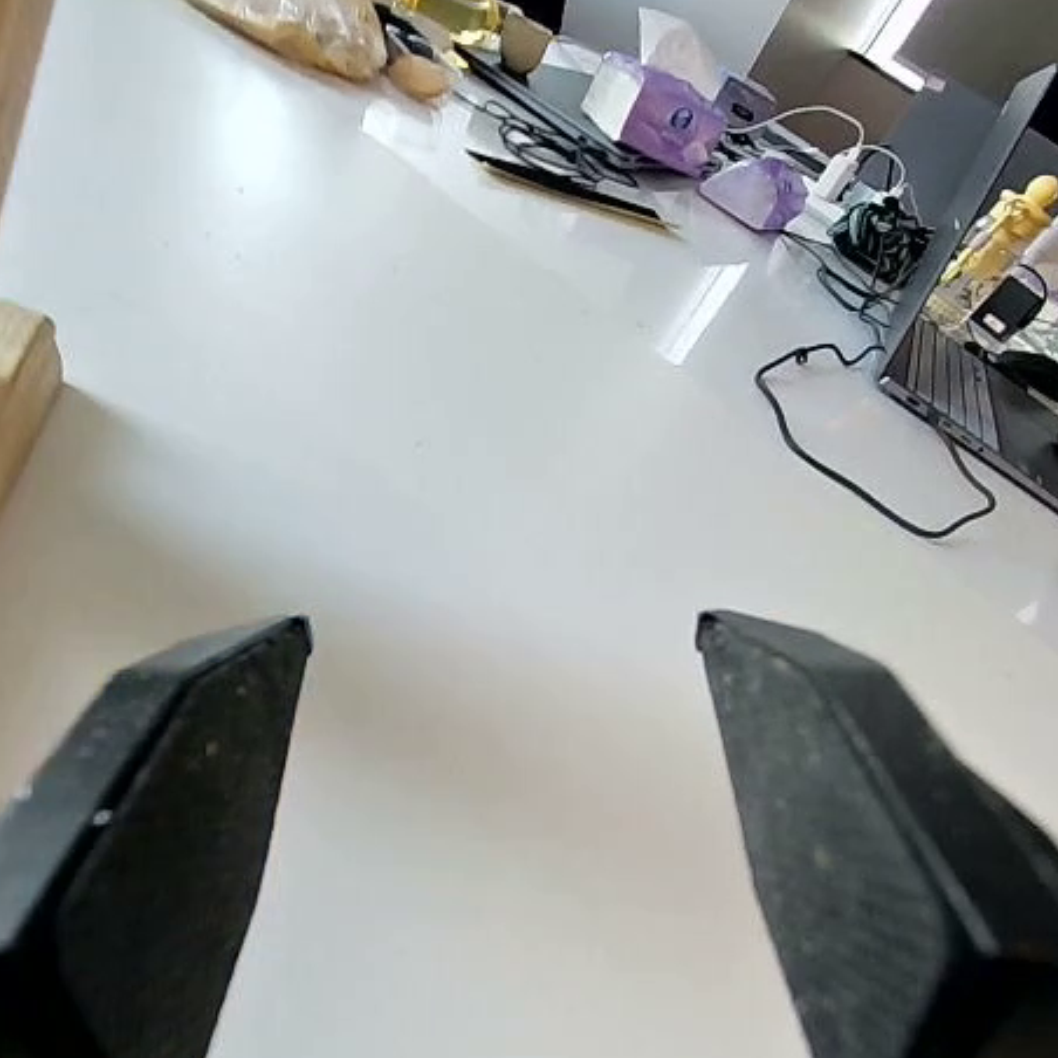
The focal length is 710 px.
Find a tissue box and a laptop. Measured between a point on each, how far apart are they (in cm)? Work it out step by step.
Tissue box: pixel (649, 111), depth ≈ 68.4 cm
Laptop: pixel (942, 380), depth ≈ 67.2 cm
Offset in the image plane ≈ 37.9 cm
Depth offset = 68.4 - 67.2 = 1.2 cm
Distance = √(offset in the image plane² + depth offset²) = √(37.9² + 1.2²) = 37.9 cm
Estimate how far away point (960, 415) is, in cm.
62.0
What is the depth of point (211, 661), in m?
0.076
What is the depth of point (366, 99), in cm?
48.8
